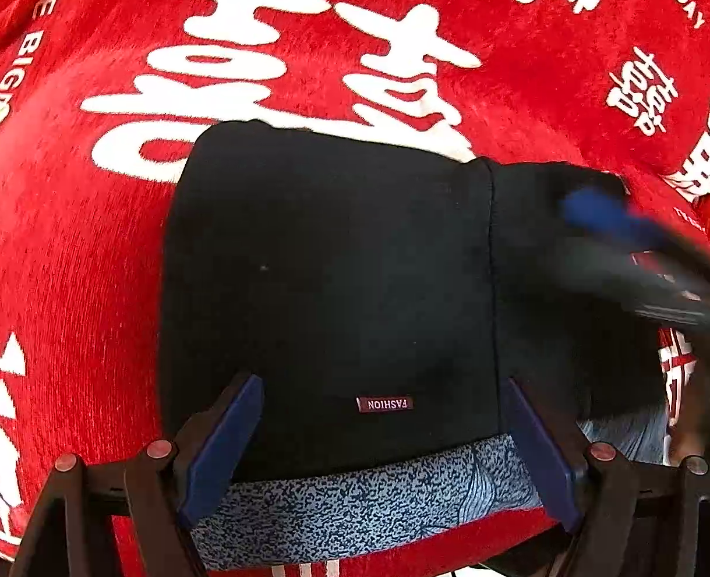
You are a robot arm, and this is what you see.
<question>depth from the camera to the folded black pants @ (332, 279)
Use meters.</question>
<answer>0.149 meters.</answer>
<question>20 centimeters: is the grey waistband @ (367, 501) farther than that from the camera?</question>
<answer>No.</answer>
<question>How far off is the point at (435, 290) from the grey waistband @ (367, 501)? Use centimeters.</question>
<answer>9.5 centimeters.</answer>
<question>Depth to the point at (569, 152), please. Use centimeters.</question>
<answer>43.5 centimeters.</answer>
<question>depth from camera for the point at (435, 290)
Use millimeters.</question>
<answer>161 millimeters.</answer>
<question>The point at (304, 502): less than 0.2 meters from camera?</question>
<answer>Yes.</answer>
